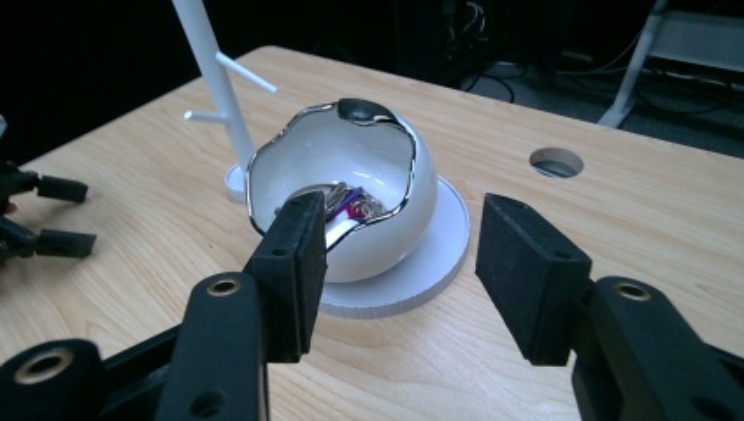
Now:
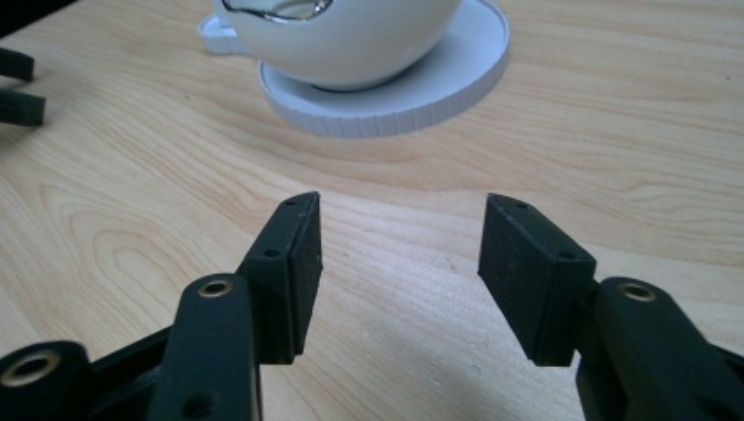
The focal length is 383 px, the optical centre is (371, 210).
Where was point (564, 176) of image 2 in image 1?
[492, 381]
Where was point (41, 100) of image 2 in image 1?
[93, 238]
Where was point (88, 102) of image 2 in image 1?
[129, 236]
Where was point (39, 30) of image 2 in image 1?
[91, 143]
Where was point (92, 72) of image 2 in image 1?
[133, 202]
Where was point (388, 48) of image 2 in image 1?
[368, 272]
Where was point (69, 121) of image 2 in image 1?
[112, 255]
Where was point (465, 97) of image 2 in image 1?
[428, 294]
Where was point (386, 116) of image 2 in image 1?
[365, 308]
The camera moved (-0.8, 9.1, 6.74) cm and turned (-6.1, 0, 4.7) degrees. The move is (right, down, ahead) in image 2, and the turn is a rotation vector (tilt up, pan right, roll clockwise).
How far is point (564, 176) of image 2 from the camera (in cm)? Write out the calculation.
Match in image 1: (492, 381)
Lens distortion: small
Without the rotation = (492, 381) rotated by (6.1, 0, -4.7) degrees = (499, 324)
Parallax in y = 324 - 176 = 148 px
Pixels from centre = 324 - 210 = 114 px
Depth = (focal length * move down - pixels from centre * move ahead) / parallax = (383 * 9.1 - 114 * 6.74) / 148 = (3485.3 - 768.36) / 148 = 2716.94 / 148 = 18.4 cm
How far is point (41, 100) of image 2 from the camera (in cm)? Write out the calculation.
Match in image 1: (93, 238)
Lens distortion: small
Without the rotation = (93, 238) rotated by (6.1, 0, -4.7) degrees = (96, 220)
Parallax in y = 220 - 100 = 120 px
Pixels from centre = 220 - 210 = 10 px
Depth = (focal length * move down - pixels from centre * move ahead) / parallax = (383 * 9.1 - 10 * 6.74) / 120 = (3485.3 - 67.4) / 120 = 3417.9 / 120 = 28.5 cm
